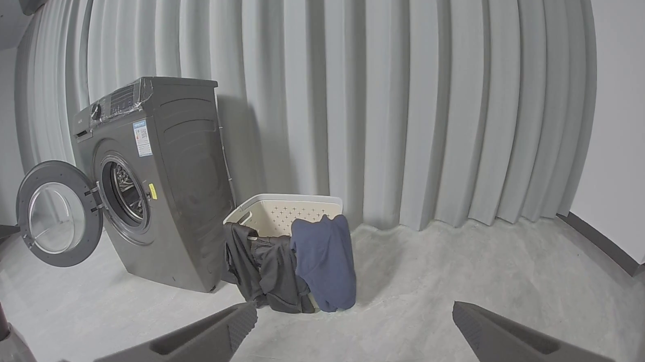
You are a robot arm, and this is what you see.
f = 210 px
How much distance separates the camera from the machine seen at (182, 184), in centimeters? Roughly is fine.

Depth: 63 centimeters.

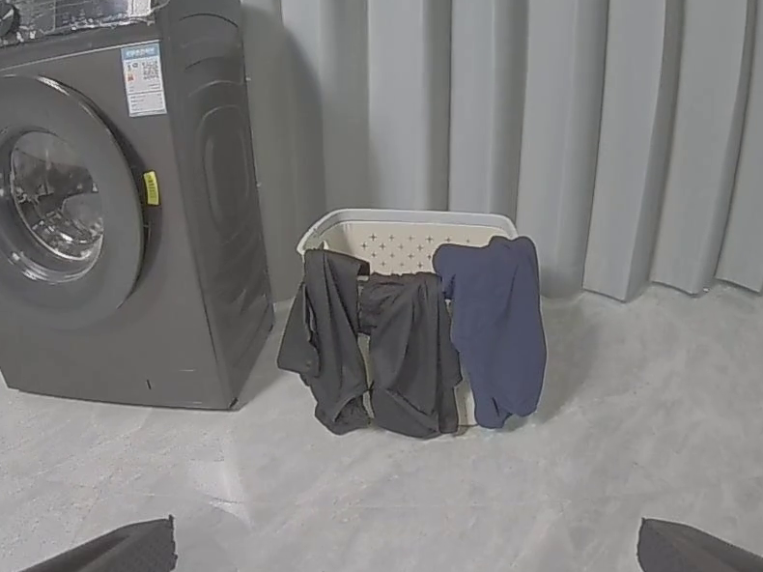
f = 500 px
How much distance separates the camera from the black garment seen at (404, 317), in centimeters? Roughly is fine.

Depth: 82 centimeters.

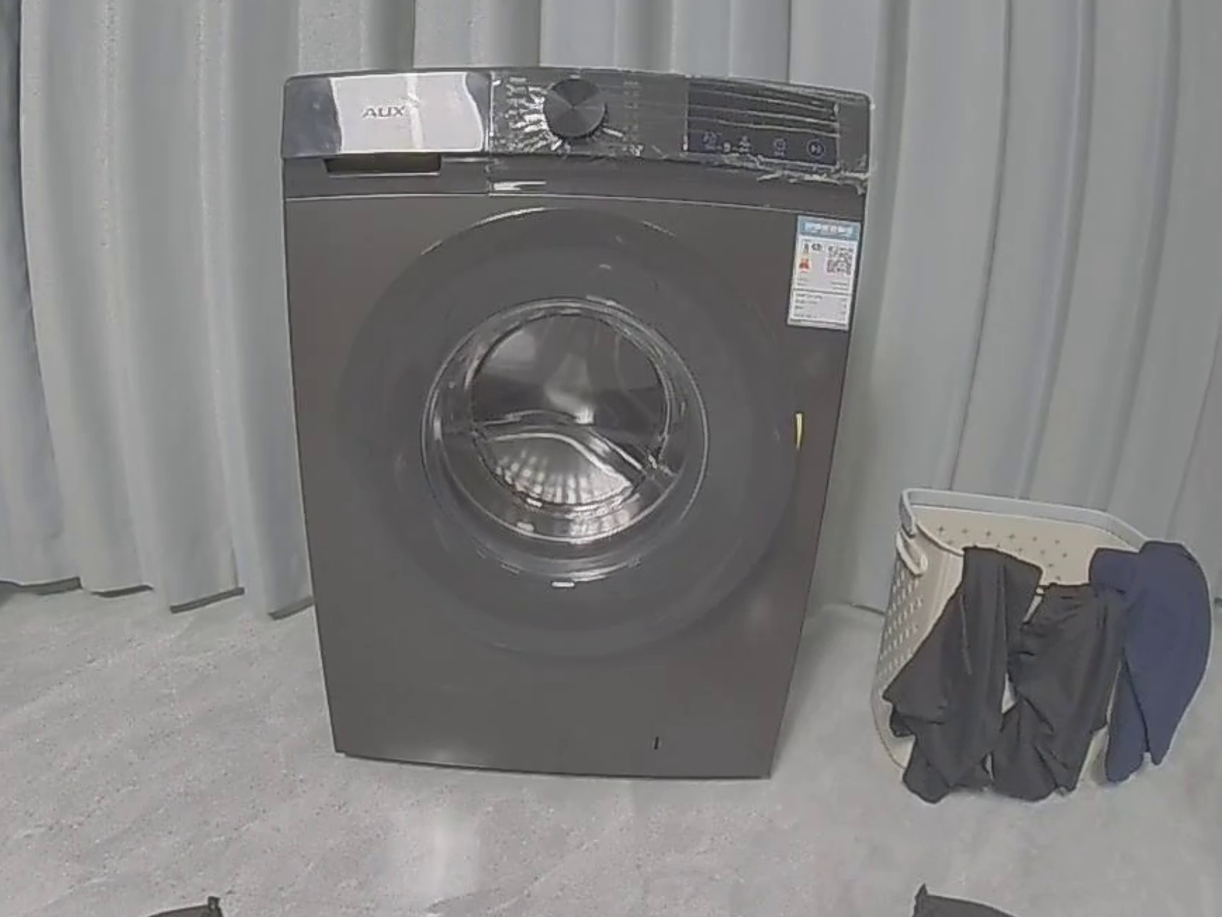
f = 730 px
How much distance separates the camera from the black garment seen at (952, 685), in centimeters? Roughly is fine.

Depth: 84 centimeters.

